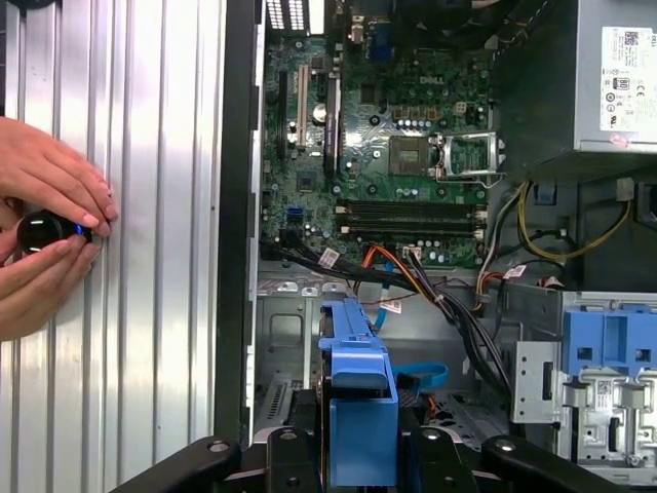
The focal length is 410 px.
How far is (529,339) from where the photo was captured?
343mm

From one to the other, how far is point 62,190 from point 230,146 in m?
0.236

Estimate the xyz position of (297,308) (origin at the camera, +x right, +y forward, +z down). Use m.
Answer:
(-0.032, 0.455, 0.064)

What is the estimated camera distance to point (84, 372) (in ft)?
1.494

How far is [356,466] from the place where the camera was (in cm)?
12.3

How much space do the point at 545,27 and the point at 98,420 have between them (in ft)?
1.958

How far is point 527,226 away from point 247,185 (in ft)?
1.067

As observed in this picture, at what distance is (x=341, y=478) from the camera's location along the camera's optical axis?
123mm

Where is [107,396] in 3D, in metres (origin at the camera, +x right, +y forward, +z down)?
(-0.246, 0.455, 0.164)

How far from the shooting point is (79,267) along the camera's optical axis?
42.2cm

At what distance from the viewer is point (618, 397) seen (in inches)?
11.75

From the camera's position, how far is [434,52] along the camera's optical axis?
441mm

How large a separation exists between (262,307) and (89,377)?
0.211m

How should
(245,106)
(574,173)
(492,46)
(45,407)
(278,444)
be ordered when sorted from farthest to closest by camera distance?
(45,407) > (492,46) > (574,173) > (245,106) > (278,444)

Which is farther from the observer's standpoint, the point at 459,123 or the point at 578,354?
the point at 459,123

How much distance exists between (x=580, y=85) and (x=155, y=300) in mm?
450

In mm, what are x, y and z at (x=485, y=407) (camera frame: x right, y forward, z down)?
(171, 434, 167)

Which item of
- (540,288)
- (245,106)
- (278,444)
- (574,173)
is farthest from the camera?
(574,173)

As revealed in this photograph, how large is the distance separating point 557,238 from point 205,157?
403 mm

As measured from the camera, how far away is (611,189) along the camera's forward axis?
39.7cm

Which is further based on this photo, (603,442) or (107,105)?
(107,105)

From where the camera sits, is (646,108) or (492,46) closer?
(646,108)

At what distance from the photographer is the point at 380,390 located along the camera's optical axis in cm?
12.9
